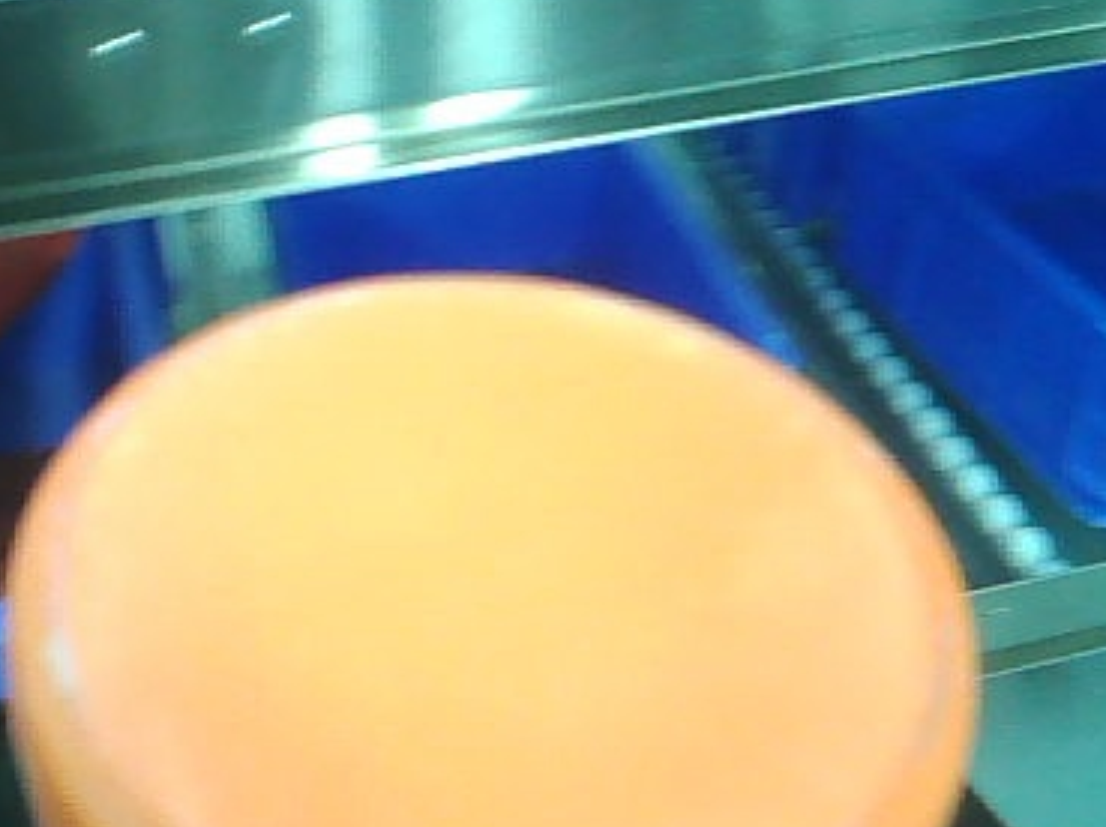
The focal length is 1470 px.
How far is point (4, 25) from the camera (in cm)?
52.9
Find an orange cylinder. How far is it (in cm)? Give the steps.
Pixel: (496, 702)
Edge pixels: (10, 714), (975, 714)
Apparent size = 975 - 10 = 965 px
Real size ≈ 4.8 cm
Distance = focal length × real size / apparent size = 1470 × 4.8 / 965 = 7.3 cm
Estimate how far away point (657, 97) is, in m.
0.635
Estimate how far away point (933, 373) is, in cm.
115.6
